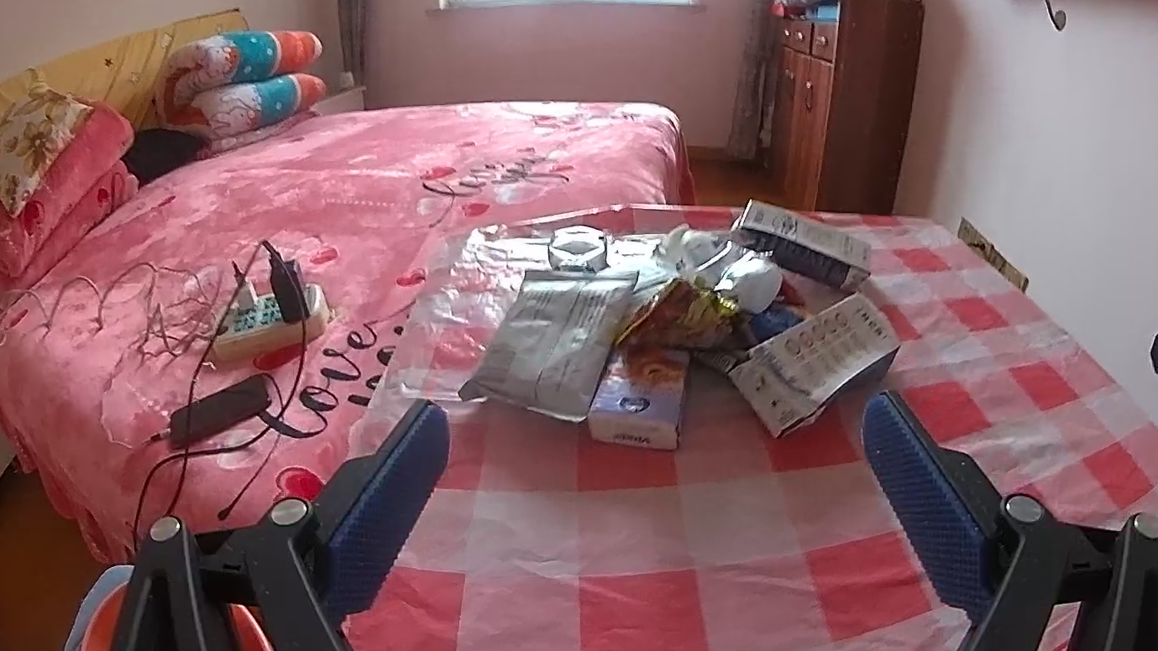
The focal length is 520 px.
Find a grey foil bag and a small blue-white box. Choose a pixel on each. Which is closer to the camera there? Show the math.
Grey foil bag: pixel (548, 342), depth ≈ 33.7 cm
Small blue-white box: pixel (641, 400), depth ≈ 29.9 cm
Depths: 29.9 < 33.7
Closer: small blue-white box
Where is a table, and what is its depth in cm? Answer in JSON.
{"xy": [662, 556], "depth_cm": 23.0}
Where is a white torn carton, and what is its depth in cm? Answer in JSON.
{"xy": [818, 363], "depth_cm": 32.0}
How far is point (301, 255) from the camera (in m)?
0.71
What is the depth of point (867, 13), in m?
1.43
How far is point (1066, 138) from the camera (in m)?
0.80
